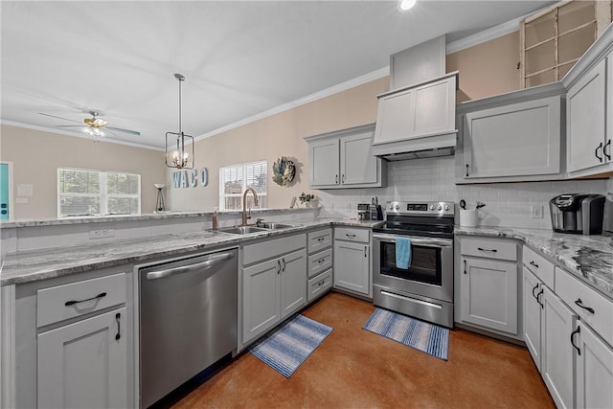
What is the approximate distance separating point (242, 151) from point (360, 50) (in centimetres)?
318

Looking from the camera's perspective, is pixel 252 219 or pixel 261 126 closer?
pixel 252 219

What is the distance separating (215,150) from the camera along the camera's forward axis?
5.72 metres

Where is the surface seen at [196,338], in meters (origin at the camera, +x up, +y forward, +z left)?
(-0.87, 1.46, 0.71)

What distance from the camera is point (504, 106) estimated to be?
2.11 meters

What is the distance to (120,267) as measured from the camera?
3.82 ft

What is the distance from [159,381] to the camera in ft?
4.25

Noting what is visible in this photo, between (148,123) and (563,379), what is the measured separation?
22.4 feet

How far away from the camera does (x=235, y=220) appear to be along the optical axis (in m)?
2.43

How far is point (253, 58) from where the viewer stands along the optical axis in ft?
9.30

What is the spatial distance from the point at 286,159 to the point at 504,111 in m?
2.96

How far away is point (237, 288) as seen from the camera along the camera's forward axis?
171 cm

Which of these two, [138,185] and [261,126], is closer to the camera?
[261,126]

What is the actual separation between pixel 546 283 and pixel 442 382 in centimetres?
93

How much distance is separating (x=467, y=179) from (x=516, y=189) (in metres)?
0.50

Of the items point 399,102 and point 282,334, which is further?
point 399,102

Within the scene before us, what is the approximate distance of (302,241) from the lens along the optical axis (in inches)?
93.3

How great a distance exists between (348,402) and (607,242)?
77.2 inches

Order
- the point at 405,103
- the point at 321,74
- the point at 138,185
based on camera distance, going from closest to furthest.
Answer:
1. the point at 405,103
2. the point at 321,74
3. the point at 138,185

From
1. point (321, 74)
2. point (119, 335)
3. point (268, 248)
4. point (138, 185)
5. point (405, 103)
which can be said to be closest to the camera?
point (119, 335)

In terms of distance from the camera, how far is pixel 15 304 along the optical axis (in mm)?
882

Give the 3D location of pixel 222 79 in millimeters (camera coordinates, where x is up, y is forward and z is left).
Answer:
(1850, 3340, 1245)

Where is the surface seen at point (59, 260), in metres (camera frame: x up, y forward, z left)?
(-0.28, 1.13, 1.24)
